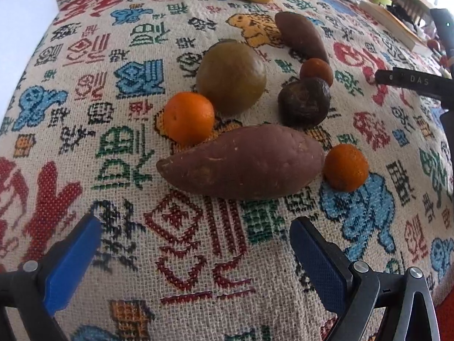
quick one: does the patterned cloth at (197, 285) move right or left to get to the sweet potato at (266, 161)?
(A) left
(B) right

(B)

If the patterned cloth at (197, 285) marks the destination, how far should the tangerine at (187, 116) travel left/right, up/down and forward/back as the camera sees it?
(A) 1 cm right; 9 cm up; 3 cm back
(B) 1 cm right; 9 cm down; 3 cm back

(B)

For grasp planning: is the width of the sweet potato at (266, 161) less than 6 cm?
(A) No
(B) Yes

(B)

